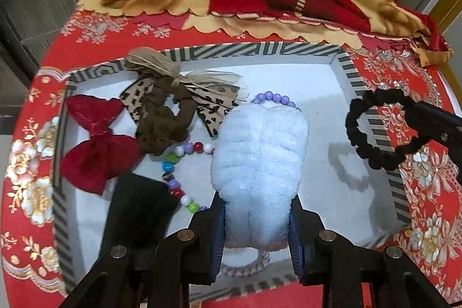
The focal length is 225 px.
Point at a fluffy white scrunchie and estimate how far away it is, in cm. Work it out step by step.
Position in the image: (260, 157)
Edge pixels: (243, 246), (267, 107)
Span in pixels = √((267 - 243)² + (246 - 107)²) = 141 px
Real span ≈ 7.1 cm
Distance from the camera = focal length × real span / span in pixels = 225 × 7.1 / 141 = 11.3 cm
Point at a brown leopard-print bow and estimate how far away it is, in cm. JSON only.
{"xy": [214, 101], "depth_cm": 20.9}
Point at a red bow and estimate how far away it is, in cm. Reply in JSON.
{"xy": [93, 143], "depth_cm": 16.6}
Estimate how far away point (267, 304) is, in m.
0.164
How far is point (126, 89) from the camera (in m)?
0.200
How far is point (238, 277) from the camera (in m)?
0.166
